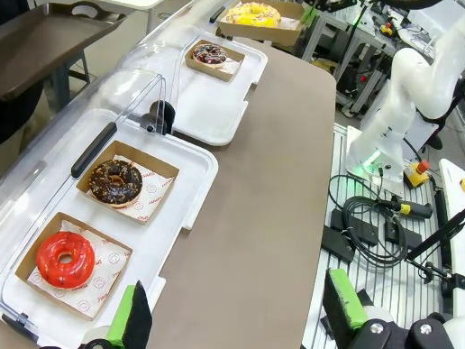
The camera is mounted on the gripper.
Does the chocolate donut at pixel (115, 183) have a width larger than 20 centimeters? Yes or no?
No
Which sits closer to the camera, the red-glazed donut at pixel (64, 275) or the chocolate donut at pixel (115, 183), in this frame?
The red-glazed donut
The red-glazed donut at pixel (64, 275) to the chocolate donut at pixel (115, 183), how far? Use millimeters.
187 millimeters
